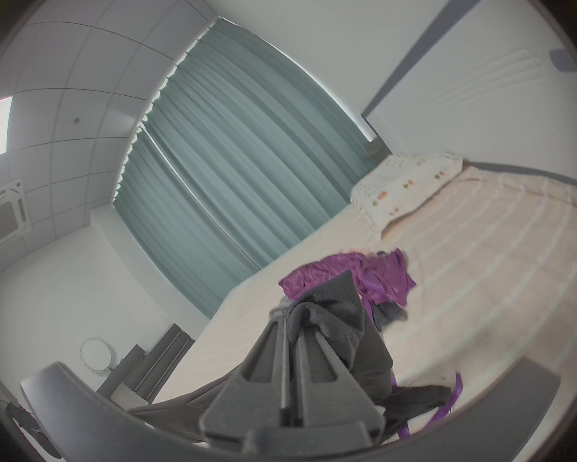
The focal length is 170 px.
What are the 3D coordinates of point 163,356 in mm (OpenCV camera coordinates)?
(-1766, 1775, 1668)

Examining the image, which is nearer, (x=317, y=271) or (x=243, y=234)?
(x=317, y=271)

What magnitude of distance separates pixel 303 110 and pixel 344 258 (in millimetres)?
1408

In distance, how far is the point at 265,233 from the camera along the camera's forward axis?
69.21 inches

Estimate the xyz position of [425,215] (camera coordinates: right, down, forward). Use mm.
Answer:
(458, -50, 464)

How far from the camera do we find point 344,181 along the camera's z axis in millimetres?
1457

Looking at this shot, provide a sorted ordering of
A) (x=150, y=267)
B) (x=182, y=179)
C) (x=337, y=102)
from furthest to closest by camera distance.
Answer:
(x=150, y=267) > (x=182, y=179) > (x=337, y=102)

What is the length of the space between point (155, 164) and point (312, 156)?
6.421ft

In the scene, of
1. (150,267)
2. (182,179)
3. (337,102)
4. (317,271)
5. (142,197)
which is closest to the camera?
(317,271)

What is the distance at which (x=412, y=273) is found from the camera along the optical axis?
1.160 feet

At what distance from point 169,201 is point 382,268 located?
7.713 ft

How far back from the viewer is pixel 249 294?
1.20 metres

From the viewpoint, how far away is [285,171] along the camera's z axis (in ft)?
4.94

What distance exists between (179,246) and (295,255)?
1.81 m

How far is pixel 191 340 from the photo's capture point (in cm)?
212.6

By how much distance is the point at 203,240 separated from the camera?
6.392 feet

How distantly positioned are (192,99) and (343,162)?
1744 millimetres

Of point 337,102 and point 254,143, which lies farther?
point 254,143

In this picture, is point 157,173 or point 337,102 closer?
point 337,102

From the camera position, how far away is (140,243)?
89.22 inches

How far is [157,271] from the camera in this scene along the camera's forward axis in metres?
2.31

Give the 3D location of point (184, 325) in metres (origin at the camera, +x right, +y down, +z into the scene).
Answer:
(-1.650, 1.509, 2.182)

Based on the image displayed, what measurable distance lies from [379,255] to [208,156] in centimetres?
179.0
